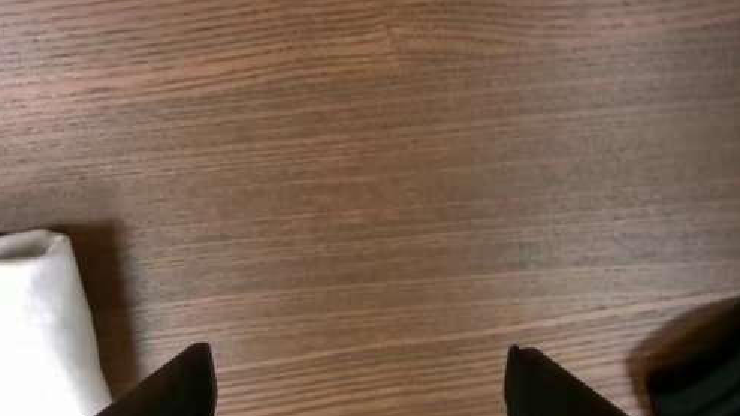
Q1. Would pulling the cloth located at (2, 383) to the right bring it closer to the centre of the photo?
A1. yes

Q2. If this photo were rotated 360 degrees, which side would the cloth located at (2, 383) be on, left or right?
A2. left

